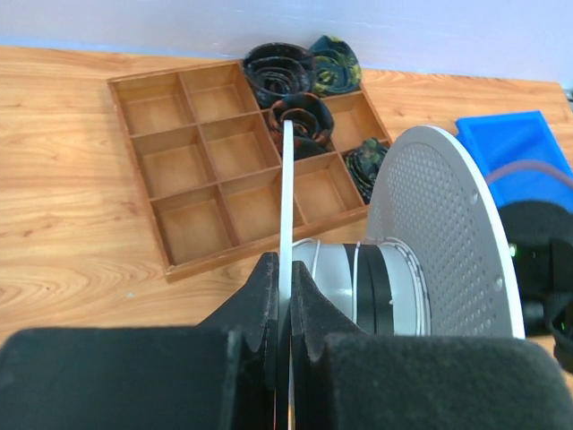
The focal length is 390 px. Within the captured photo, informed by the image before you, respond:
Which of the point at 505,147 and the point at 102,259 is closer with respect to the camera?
the point at 102,259

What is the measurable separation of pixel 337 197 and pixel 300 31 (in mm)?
253

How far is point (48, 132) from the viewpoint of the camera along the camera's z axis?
1.588 ft

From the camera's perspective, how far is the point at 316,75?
1.903 feet

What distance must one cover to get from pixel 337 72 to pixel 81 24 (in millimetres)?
359

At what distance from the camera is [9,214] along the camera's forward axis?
0.44 m

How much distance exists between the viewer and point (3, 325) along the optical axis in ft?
1.30

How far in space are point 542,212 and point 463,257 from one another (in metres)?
0.22

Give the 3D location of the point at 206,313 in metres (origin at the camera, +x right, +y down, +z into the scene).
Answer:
(-0.094, 0.116, 0.451)

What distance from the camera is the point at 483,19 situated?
23.46 inches

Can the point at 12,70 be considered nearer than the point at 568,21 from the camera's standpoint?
Yes

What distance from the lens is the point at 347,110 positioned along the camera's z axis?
0.60 meters

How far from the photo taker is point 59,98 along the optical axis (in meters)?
0.51

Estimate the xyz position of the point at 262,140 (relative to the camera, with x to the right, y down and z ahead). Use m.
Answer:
(-0.032, -0.101, 0.525)

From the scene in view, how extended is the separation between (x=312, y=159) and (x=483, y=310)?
406 millimetres

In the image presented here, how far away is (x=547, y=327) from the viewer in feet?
1.02
